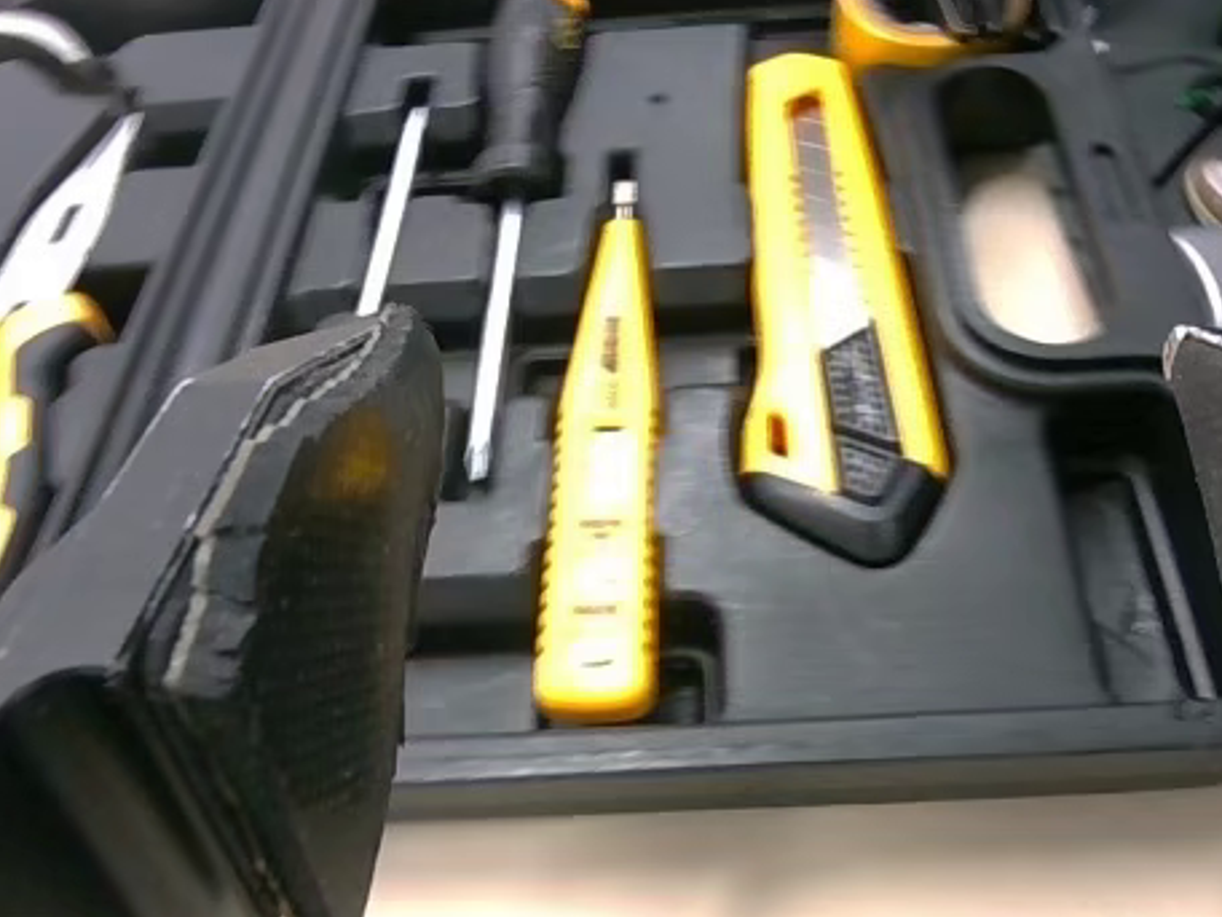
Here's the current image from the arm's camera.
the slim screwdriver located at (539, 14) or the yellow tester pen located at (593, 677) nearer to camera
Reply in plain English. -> The slim screwdriver located at (539, 14) and the yellow tester pen located at (593, 677) differ in depth, and the closer of them is the yellow tester pen.
